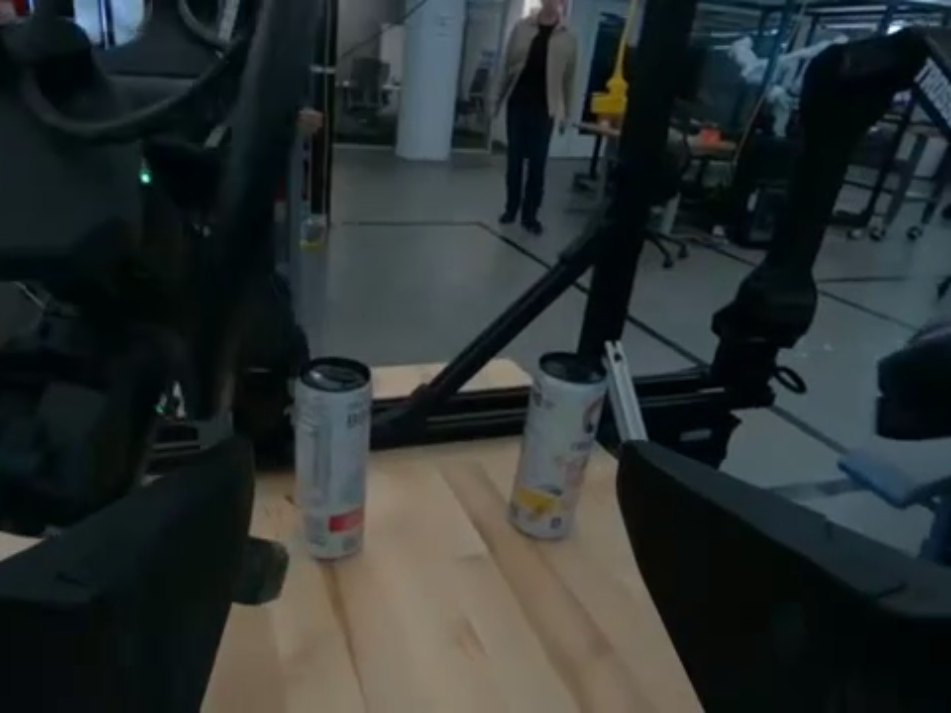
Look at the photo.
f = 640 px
Query: The can near <335, 383> — depth?
Result: approx. 18.2 inches
Query: In the left-right direction, how far is the can near <335, 383> from the fingers?
Result: left by 2.1 inches
